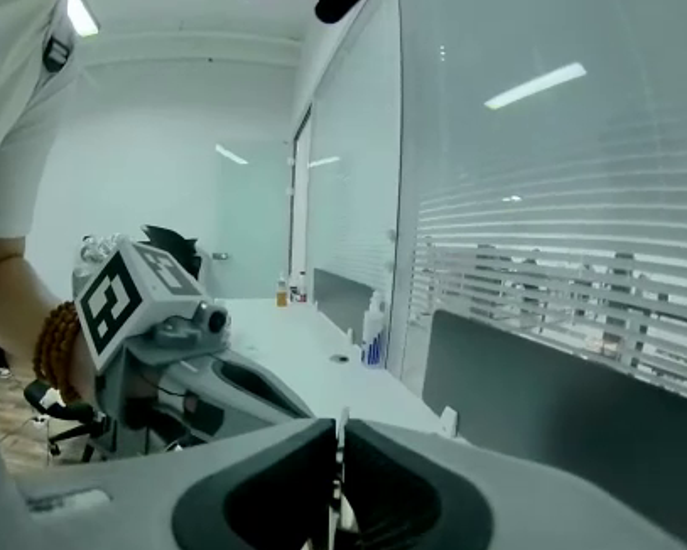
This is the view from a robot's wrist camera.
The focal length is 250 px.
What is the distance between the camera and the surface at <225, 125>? 2419 millimetres
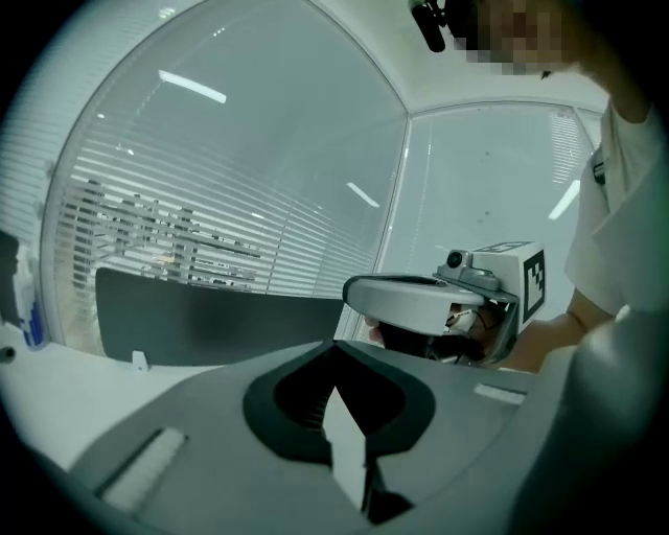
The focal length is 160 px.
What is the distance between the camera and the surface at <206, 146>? 252 millimetres
